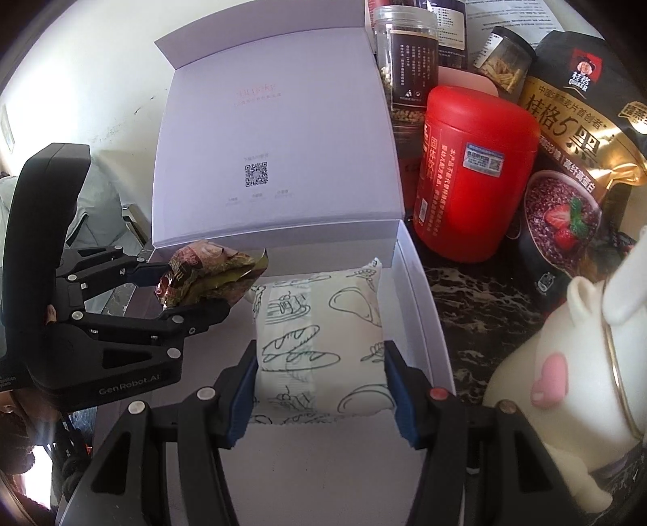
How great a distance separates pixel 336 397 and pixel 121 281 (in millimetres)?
168

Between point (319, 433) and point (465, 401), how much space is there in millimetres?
106

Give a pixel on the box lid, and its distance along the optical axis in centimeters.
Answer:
(275, 153), 17.8 centimeters

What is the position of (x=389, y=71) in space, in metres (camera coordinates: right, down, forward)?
(0.060, -0.184, 0.156)

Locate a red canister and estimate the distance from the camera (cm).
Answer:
[473, 178], 14.7 cm

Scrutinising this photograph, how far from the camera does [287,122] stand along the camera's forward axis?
174 millimetres

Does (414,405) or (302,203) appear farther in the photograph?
(302,203)

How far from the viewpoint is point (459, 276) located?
0.690 ft

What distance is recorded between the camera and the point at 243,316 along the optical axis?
204mm

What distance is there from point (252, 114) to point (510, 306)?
290 millimetres

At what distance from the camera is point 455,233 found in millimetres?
192

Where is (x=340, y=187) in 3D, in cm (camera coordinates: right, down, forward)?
(1.4, -6.9, 17.7)

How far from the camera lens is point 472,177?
147 mm

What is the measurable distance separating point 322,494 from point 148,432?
0.121m

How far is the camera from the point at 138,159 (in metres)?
0.470

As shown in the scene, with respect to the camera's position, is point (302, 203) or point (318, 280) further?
point (302, 203)

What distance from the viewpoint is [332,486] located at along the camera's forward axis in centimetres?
11.8

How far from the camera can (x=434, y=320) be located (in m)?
0.127
